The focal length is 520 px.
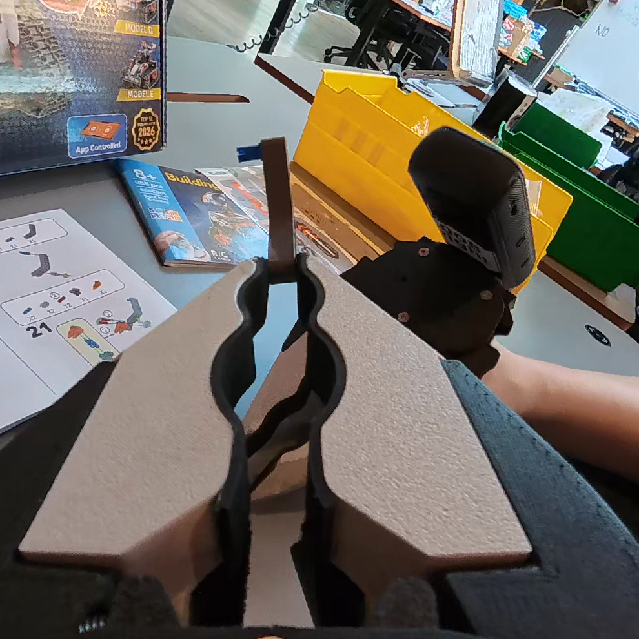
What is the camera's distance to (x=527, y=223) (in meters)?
0.234

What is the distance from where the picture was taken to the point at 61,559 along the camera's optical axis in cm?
6.3

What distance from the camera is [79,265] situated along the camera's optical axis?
301 mm

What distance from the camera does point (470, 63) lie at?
1299 mm

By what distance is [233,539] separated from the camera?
0.078 m

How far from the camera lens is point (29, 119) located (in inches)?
11.65

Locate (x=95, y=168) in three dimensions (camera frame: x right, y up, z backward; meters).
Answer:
(-0.176, 0.119, -0.386)

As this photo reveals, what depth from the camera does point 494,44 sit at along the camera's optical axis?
1429mm

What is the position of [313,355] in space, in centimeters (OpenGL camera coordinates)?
(-0.2, -0.7, -10.5)

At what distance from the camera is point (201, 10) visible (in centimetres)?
399.9

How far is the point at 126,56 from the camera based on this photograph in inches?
13.64
